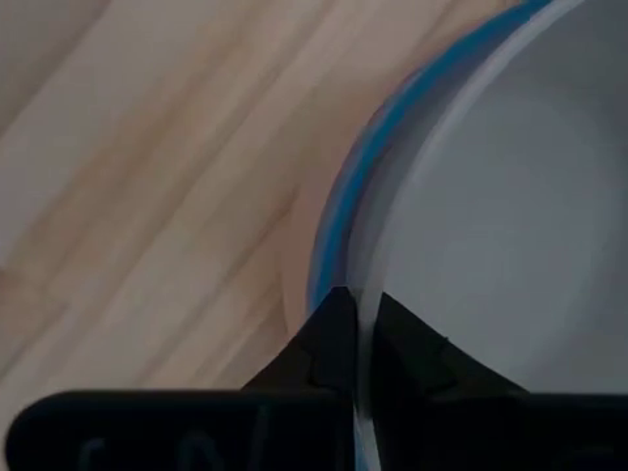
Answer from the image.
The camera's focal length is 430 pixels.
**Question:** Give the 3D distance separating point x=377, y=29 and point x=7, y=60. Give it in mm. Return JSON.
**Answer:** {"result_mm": 142}

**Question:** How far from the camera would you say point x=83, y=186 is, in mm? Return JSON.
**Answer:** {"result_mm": 163}

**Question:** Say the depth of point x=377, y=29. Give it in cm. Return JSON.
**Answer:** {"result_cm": 18}

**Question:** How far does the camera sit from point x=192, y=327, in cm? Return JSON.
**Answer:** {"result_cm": 19}

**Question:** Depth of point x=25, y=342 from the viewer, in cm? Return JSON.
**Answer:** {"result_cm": 16}

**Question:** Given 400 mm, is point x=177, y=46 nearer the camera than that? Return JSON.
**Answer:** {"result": true}

